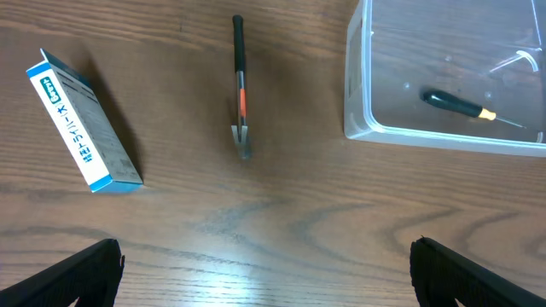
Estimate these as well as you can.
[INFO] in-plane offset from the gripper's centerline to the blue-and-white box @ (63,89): 20 centimeters to the left, 1 centimeter up
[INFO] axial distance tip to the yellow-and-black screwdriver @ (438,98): 29 centimeters
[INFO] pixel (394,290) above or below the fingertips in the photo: below
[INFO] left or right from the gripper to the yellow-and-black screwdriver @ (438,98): right
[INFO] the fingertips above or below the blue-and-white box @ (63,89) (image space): below
